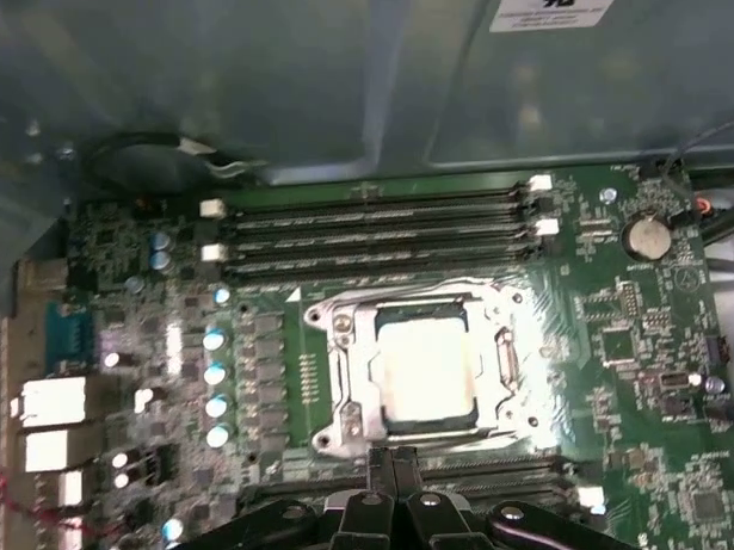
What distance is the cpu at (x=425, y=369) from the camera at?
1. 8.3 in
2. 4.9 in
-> 1
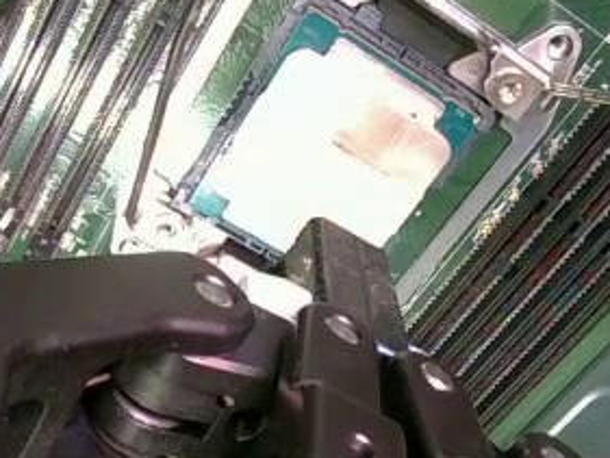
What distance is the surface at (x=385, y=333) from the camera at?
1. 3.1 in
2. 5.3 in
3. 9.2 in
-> 2
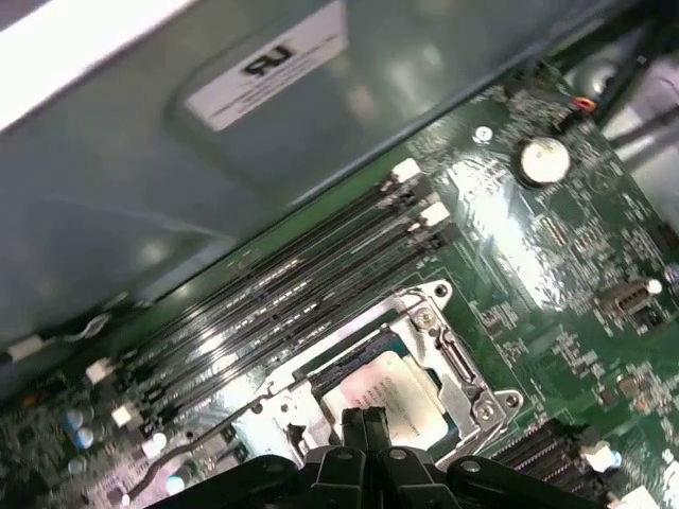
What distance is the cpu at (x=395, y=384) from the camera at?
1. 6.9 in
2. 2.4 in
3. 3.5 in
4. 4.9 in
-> 1
